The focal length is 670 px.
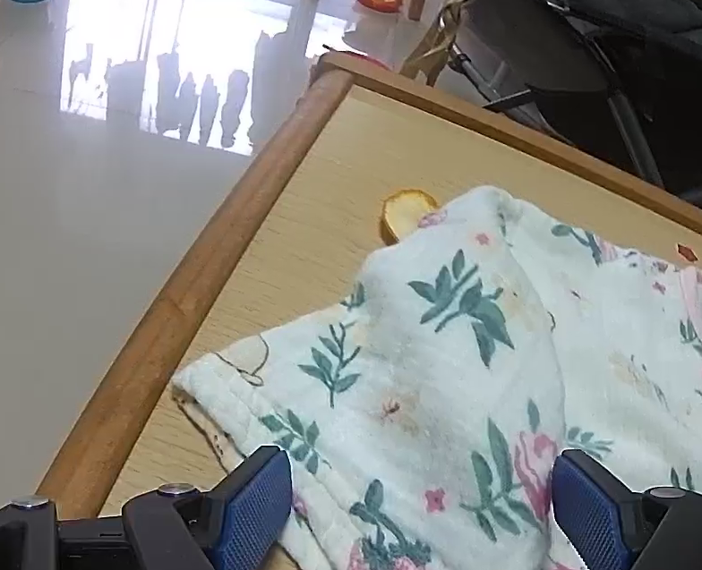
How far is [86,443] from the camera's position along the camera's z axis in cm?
15.7

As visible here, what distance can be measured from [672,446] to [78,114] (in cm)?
110.2

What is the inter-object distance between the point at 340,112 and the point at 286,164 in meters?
0.06

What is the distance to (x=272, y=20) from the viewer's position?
1.55 m

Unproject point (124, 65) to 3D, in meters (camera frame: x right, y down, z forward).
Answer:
(-0.453, -0.429, 1.216)

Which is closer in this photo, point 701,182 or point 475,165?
point 475,165

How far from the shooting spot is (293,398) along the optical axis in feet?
0.60

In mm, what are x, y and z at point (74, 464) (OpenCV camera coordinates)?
(-70, 44, 152)

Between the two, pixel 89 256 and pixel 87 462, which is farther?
pixel 89 256

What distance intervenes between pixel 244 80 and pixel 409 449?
124.3 centimetres

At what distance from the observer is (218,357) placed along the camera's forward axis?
0.607ft

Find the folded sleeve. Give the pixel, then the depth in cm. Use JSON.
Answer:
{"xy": [426, 395], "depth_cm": 17.8}

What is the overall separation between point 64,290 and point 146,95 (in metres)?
0.51

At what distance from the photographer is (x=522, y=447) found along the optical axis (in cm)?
16.5

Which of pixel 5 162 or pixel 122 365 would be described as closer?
pixel 122 365

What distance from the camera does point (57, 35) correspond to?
4.061 ft

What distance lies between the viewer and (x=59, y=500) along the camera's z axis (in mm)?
144

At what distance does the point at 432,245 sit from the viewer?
0.711 ft
